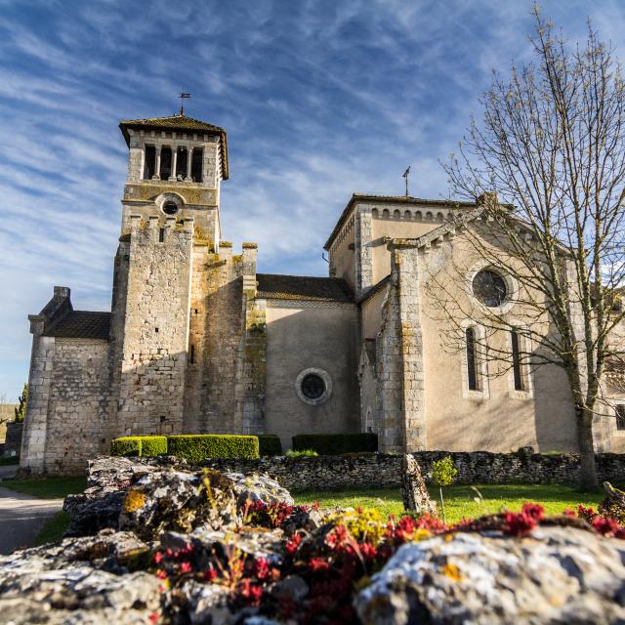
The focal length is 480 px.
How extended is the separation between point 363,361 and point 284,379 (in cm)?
396

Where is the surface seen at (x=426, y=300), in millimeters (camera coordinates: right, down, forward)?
(4415, -474, 18625)

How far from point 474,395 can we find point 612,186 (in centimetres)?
855

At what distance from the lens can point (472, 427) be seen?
58.5 feet

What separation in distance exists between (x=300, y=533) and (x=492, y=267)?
16828 mm

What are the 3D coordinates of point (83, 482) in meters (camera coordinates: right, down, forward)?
(-9.24, 6.87, 19.36)

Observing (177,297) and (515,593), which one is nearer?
(515,593)

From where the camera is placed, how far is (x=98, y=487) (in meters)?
8.97

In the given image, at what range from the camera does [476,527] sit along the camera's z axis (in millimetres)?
3242

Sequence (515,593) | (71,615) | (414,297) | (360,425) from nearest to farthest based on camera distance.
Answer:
(515,593)
(71,615)
(414,297)
(360,425)

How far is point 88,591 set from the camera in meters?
3.35

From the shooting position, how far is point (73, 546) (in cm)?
465

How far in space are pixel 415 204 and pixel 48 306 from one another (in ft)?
63.3

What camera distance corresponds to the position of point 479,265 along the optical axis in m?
19.4

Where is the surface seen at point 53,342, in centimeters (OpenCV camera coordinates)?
(-1197, 138, 2216)

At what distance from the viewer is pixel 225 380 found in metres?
22.8

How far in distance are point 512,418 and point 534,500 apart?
6.85 meters

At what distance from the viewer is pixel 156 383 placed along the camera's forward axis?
70.2 feet

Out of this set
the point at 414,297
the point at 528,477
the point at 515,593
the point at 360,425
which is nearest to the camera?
the point at 515,593

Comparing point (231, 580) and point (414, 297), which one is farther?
point (414, 297)

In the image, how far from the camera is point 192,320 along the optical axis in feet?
76.9

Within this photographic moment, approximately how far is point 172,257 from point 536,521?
21.9 metres

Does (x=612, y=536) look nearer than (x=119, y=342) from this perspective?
Yes
